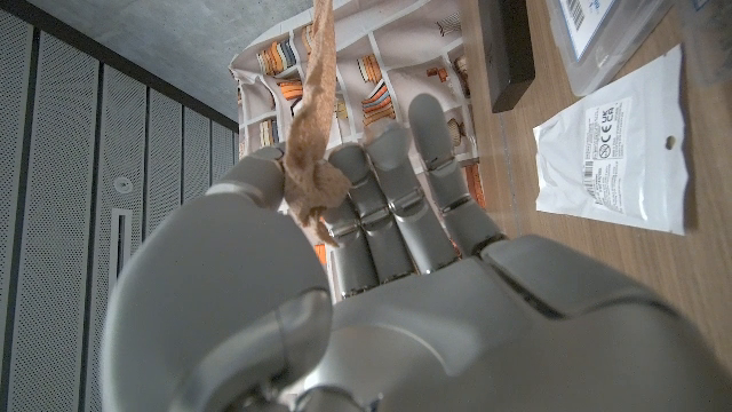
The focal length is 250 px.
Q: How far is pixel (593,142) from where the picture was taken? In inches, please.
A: 8.2 in
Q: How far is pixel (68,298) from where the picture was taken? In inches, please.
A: 39.4 in
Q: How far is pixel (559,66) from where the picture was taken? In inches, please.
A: 10.5 in
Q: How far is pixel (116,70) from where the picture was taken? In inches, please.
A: 49.1 in
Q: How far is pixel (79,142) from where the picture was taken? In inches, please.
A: 42.9 in
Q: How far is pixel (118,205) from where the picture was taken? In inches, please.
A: 46.8 in
